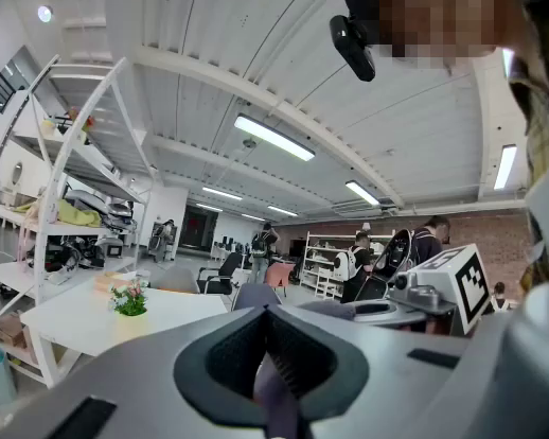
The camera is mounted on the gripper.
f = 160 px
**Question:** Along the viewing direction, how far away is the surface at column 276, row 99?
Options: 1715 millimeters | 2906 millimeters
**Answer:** 1715 millimeters

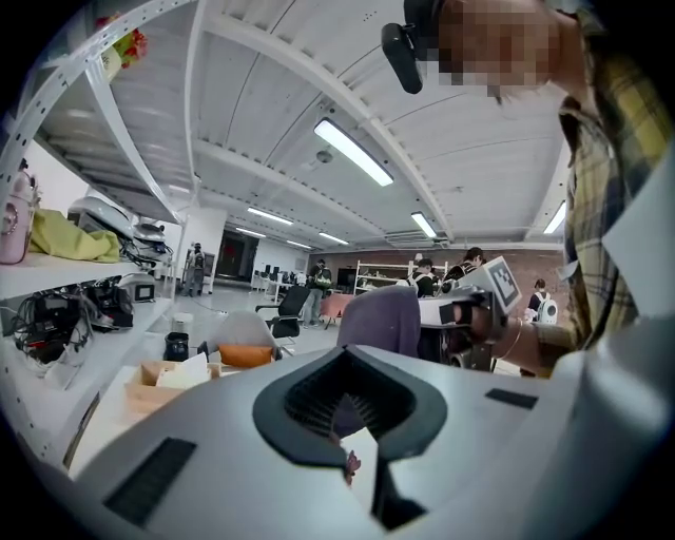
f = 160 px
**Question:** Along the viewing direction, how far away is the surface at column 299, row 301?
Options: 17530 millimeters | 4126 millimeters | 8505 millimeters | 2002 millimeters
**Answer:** 2002 millimeters

